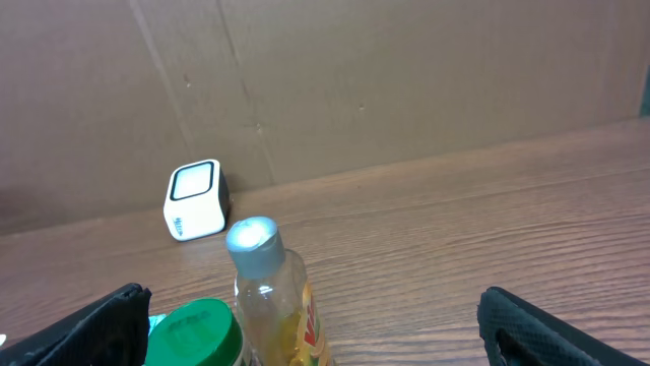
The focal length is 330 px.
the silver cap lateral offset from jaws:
Left 3.8 cm.
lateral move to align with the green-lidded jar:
Left 9.1 cm.
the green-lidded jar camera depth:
23.3 cm.
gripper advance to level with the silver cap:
8.1 cm.
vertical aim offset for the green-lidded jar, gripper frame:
Down 12.8 cm.
